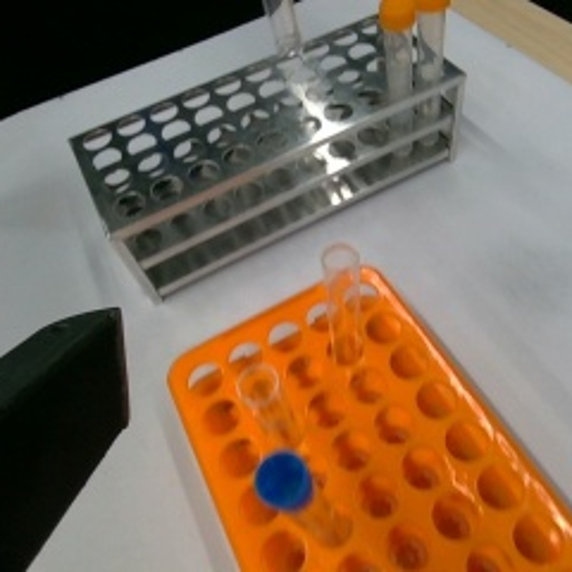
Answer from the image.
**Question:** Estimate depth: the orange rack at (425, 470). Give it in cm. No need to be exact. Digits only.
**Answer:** 22

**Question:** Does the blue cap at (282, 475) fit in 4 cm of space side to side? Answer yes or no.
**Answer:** yes

